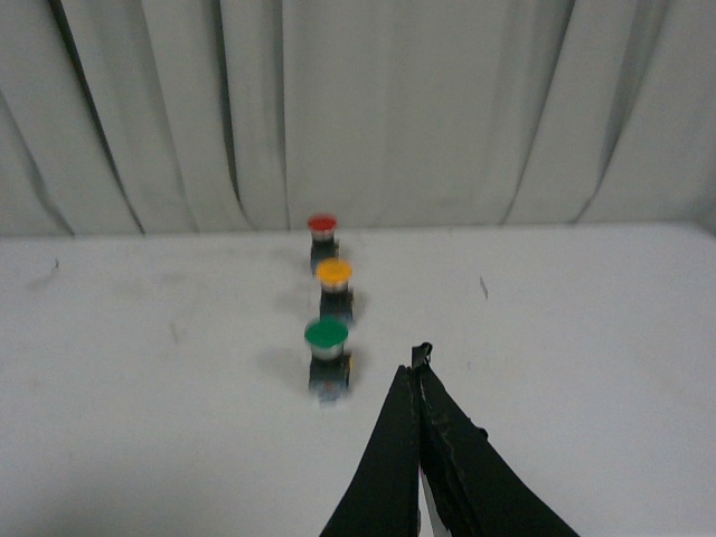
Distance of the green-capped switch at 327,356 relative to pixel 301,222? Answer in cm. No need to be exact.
34
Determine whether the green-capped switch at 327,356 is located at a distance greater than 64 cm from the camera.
No
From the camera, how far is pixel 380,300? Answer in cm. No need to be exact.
55
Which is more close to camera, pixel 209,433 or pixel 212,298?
pixel 209,433
